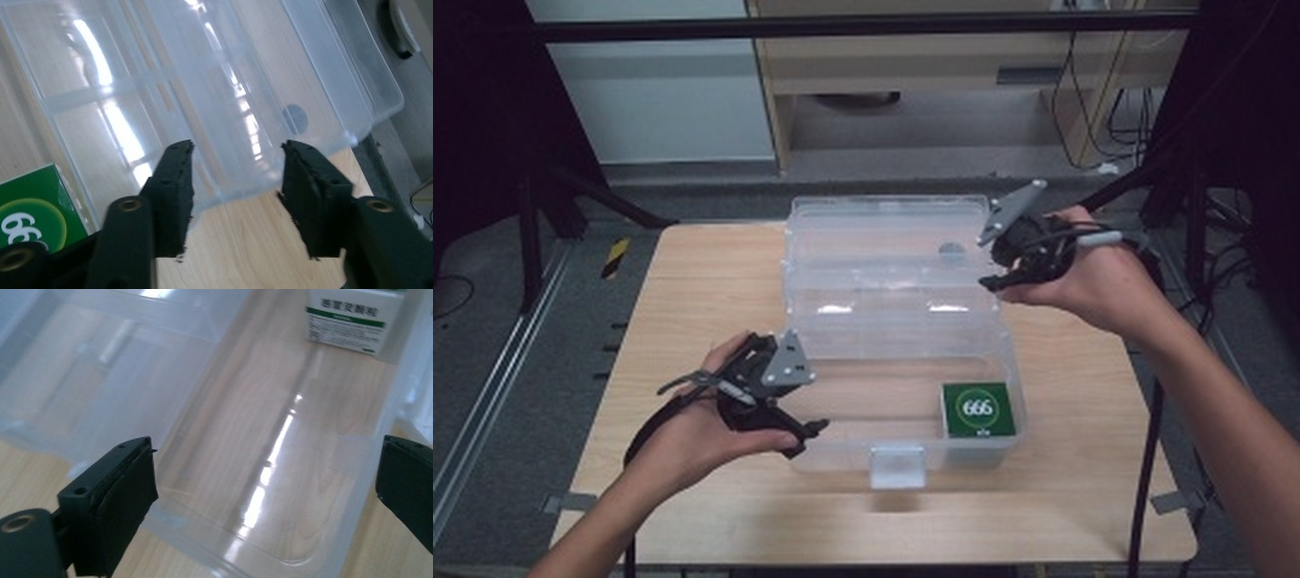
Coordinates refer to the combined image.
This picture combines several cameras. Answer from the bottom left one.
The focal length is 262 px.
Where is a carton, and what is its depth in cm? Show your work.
Pixel: (349, 312)
Edge pixels: (307, 315), (392, 325)
Size in the image = √((392 − 307)² + (325 − 315)²) = 86 px
True size ≈ 7.6 cm
Depth = focal length × true size / size in the image = 262 × 7.6 / 86 = 23.2 cm
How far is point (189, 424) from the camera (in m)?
0.29
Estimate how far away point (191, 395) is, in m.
0.30
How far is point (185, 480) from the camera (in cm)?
26.9
